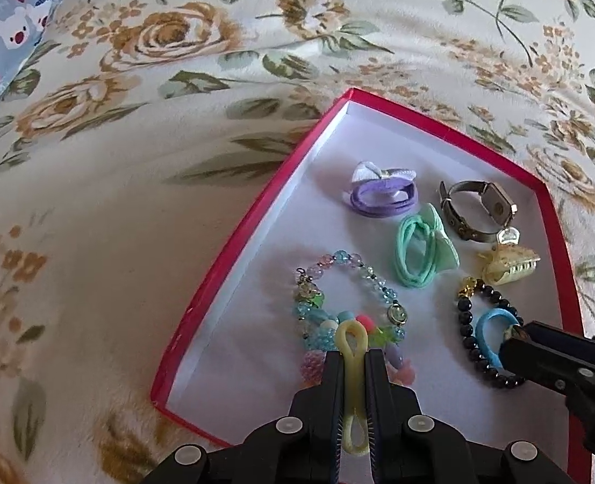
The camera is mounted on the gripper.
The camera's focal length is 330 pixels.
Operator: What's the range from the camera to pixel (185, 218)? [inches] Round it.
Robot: 8 in.
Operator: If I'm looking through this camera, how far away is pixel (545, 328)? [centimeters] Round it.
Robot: 14 cm.
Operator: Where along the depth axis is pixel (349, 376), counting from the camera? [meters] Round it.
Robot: 0.11 m.
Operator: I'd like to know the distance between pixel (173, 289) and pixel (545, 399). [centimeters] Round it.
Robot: 23 cm.
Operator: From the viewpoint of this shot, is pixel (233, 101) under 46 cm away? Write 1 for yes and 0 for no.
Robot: 1
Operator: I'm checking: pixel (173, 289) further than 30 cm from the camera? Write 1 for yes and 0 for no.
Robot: 0
